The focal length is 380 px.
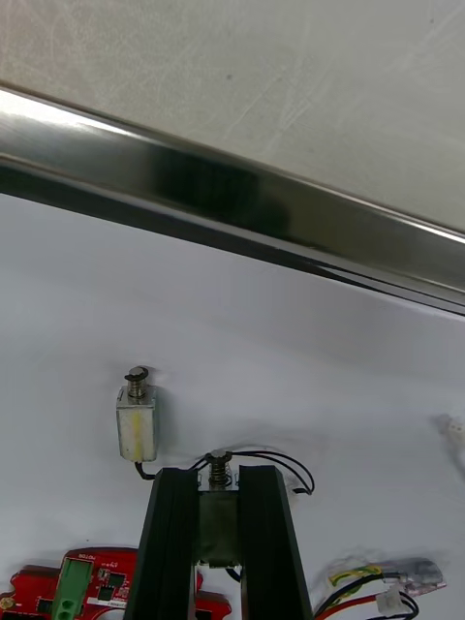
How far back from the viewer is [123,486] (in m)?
0.130

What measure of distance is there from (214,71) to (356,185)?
0.045 metres

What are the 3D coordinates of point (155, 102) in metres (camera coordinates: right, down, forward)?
(-0.016, -0.047, 0.090)

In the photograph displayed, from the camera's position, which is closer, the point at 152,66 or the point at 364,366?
the point at 152,66

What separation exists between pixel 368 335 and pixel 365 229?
0.164 feet

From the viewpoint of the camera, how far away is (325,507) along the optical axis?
14.0 centimetres

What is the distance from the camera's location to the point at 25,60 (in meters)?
0.086

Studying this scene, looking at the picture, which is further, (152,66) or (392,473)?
(392,473)

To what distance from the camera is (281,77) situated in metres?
0.090

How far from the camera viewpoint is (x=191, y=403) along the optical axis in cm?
11.9

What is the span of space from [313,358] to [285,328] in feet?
0.046

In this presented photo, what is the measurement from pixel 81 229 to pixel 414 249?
0.250 feet

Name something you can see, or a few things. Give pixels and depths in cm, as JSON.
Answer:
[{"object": "metal tray", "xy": [232, 202], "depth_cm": 7.0}]

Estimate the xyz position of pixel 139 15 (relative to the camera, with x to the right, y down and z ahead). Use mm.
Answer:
(-19, -64, 84)

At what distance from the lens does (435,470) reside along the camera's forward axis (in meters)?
0.136

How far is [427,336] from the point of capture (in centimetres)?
11.5

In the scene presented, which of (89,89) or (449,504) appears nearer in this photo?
(89,89)

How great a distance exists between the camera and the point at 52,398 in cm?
11.5
